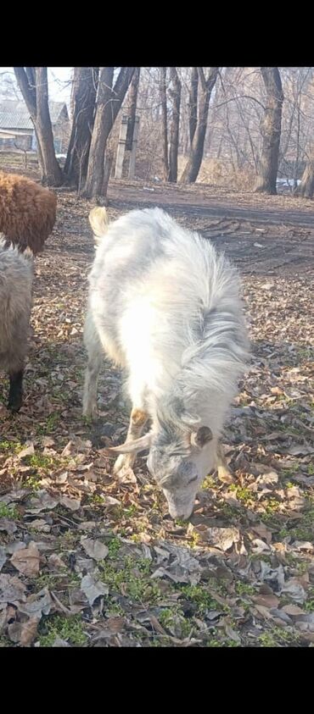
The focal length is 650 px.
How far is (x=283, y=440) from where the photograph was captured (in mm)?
5504

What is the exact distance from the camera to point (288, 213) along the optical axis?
774 inches

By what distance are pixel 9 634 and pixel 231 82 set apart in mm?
23423

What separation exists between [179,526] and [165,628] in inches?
40.0

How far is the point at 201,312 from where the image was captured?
4.25 metres

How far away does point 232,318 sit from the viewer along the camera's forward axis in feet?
14.1

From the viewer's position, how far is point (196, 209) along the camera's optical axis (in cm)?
1777

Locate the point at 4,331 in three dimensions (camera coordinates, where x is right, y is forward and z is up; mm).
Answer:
(-1269, 5391, 212)

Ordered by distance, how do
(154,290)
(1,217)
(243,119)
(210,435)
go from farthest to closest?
1. (243,119)
2. (1,217)
3. (154,290)
4. (210,435)

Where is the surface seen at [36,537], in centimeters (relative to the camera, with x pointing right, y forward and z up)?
(-72, 389, -109)

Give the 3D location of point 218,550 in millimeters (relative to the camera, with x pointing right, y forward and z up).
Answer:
(380, 4000, -1202)

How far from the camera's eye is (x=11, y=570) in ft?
11.7

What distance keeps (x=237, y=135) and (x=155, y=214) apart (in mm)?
29644

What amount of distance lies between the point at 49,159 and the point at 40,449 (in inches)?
490

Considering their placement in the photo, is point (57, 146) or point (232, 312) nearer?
point (232, 312)

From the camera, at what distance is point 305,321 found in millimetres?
9242

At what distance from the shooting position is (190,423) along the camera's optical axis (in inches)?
152

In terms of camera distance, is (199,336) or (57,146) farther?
(57,146)

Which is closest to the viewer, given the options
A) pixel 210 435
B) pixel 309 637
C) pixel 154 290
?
pixel 309 637

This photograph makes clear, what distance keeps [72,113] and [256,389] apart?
12296 mm

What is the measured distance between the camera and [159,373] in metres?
4.08

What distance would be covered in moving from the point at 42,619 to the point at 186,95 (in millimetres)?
30205

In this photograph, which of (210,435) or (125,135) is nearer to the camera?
(210,435)
